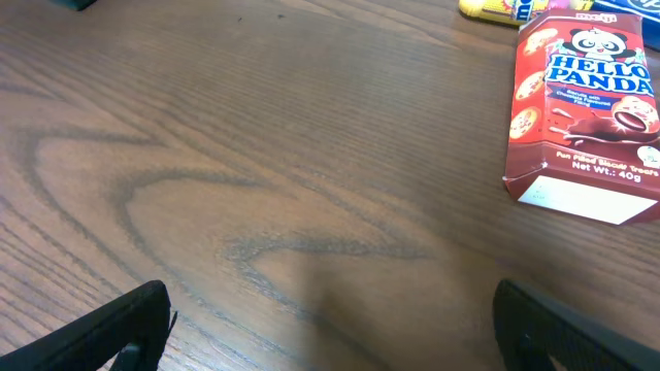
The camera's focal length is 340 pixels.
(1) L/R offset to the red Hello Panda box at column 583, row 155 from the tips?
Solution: Right: 132mm.
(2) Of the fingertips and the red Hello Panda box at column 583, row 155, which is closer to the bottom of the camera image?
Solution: The fingertips.
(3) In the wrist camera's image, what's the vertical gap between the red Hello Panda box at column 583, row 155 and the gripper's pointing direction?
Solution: Up: 13mm.
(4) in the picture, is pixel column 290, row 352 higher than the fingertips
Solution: No.
